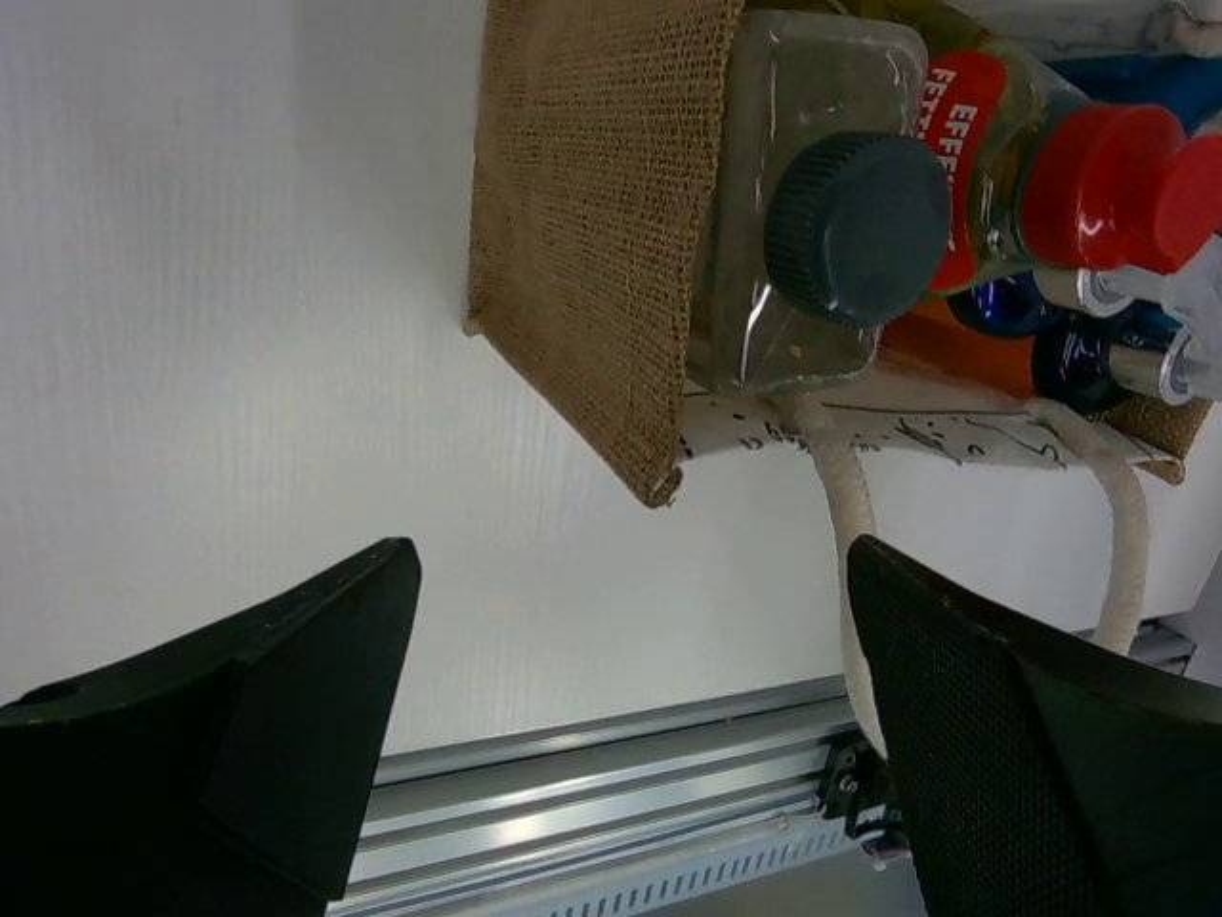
Prompt: Can I get the width of the dark grey cap near (860, 211)? I need it in cm. Answer in a sentence.
Response: The span of the dark grey cap near (860, 211) from edge to edge is 3.5 centimetres.

Prompt: How far off is the dark grey cap near (860, 211) from the red cap near (1121, 191)? I need it in cm. Answer in a sentence.
Response: Measured point to point, the red cap near (1121, 191) and the dark grey cap near (860, 211) are 5.1 centimetres apart.

